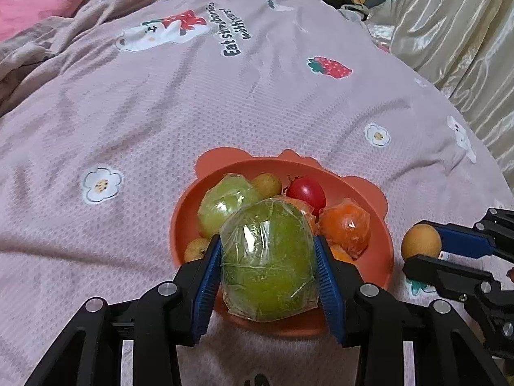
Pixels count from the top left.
Of the lilac strawberry-print quilt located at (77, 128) and the plastic-wrapped green fruit located at (268, 248), which has the smaller depth?
=> plastic-wrapped green fruit
Can I get the width of the plastic-wrapped green fruit located at (268, 248) (centimetres)? Leave out the unit.
=> 3.8
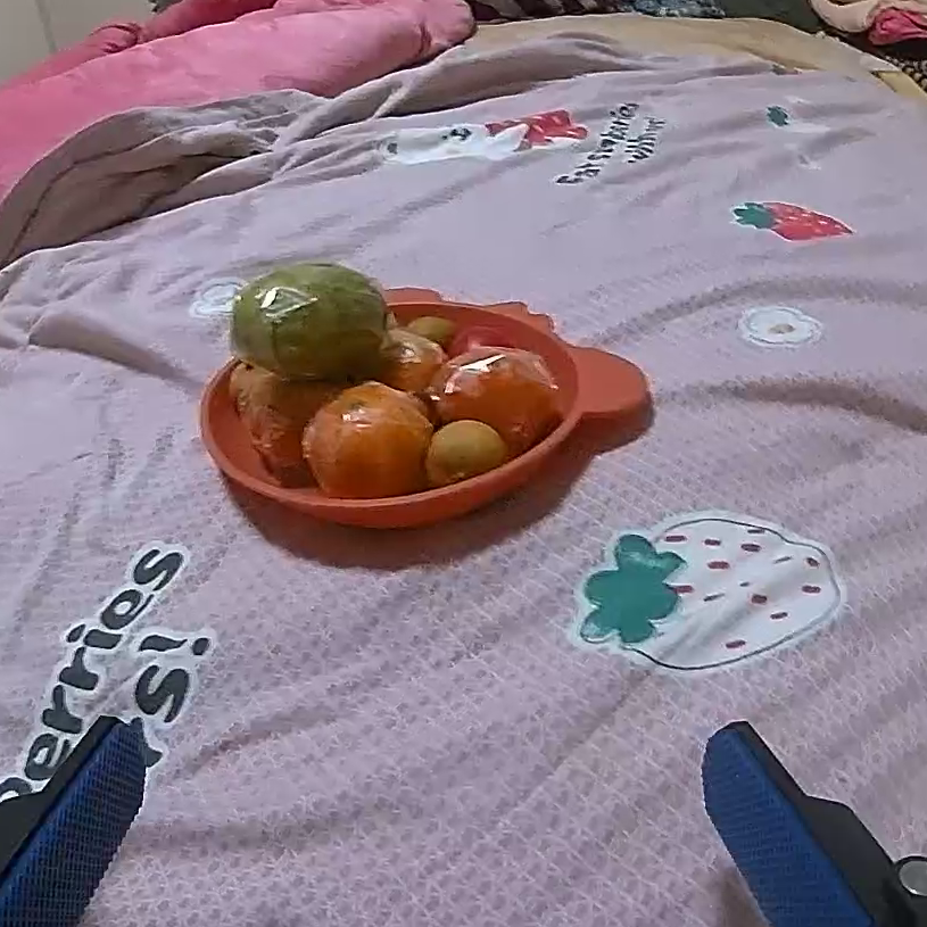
Of the large green fruit and the pink blanket located at (319, 14), which has the smaller depth?
=> large green fruit
Can I get the width of the large green fruit (centimetres)? Leave out the unit.
=> 5.3
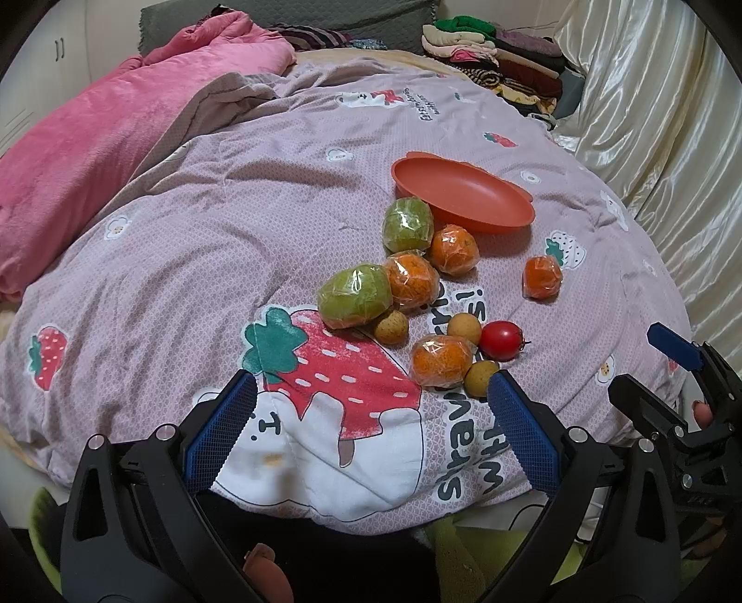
Of the plastic-wrapped orange located at (454, 252) and the red tomato, which has the smaller depth?
=> red tomato
Can I get the width of the green fruit located at (359, 294) (centimetres)? Leave out the unit.
=> 4.8
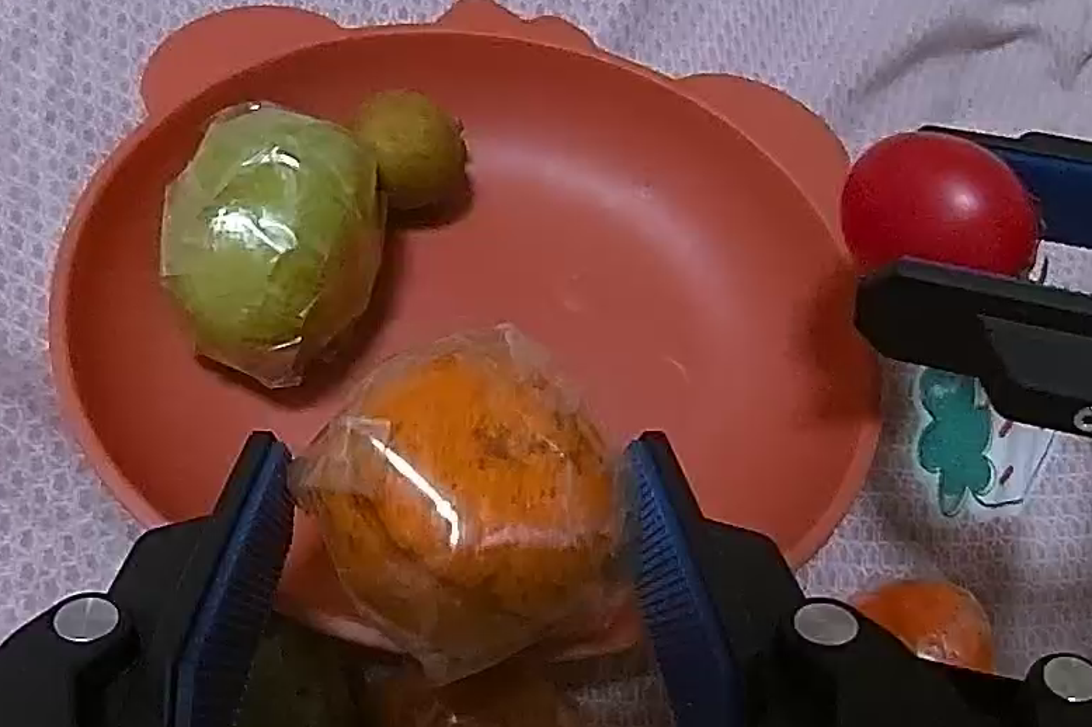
Of the plastic-wrapped orange located at (455, 491) and the small yellow-green fruit located at (417, 142), which has the smaller depth?
=> plastic-wrapped orange
Can I get the width of the plastic-wrapped orange located at (455, 491) (centimetres)? Leave out the unit.
=> 3.8
